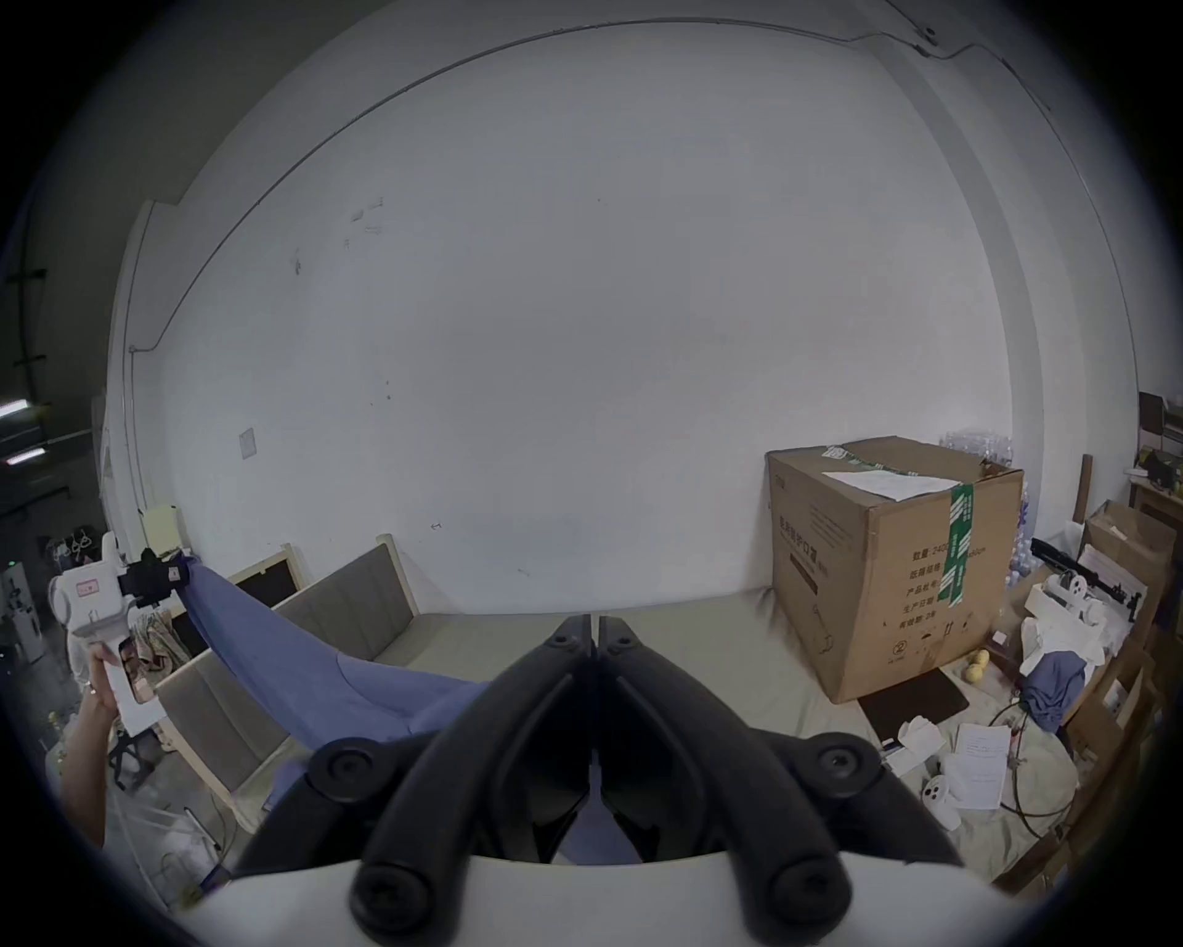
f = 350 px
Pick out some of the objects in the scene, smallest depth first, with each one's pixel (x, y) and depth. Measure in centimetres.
1. grey cushioned panel: [359, 609], 107.3 cm
2. grey cushioned panel: [464, 647], 111.2 cm

